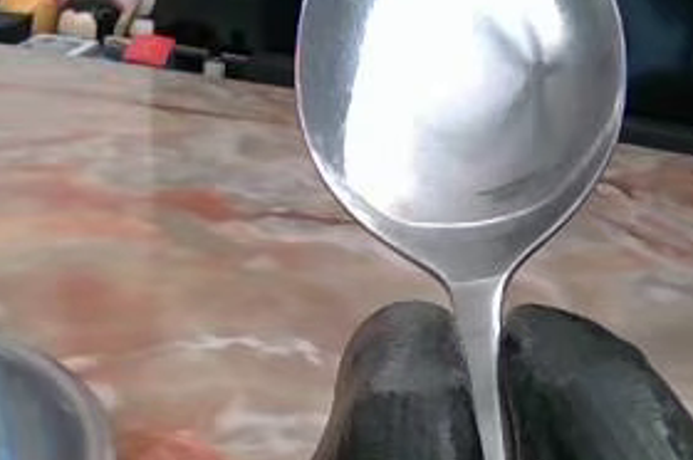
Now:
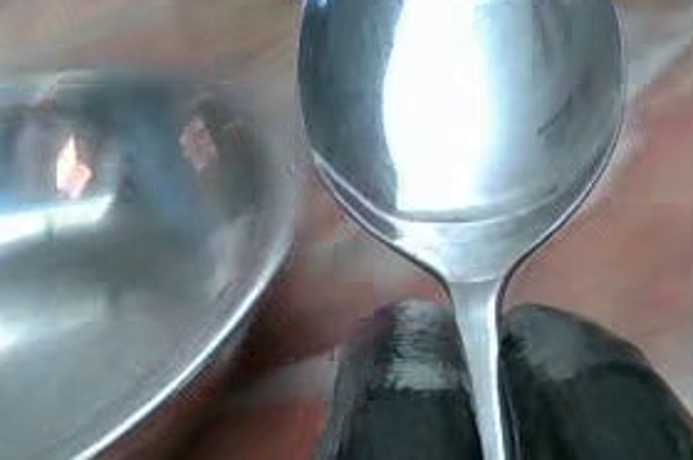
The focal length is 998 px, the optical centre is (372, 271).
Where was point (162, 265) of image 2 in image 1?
out of view
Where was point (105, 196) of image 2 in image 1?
out of view
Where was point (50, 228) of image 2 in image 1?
out of view
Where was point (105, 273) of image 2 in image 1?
out of view
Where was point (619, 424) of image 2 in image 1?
on the gripper
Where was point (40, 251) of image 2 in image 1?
out of view
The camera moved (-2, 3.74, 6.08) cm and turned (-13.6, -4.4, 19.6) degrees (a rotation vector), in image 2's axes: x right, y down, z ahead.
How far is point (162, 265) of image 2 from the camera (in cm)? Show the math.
Same point in image 1: out of view, so can't triangulate
Estimated depth: about 25.2 cm
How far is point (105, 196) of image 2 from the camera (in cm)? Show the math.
Same point in image 1: out of view, so can't triangulate
Estimated depth: about 26.7 cm
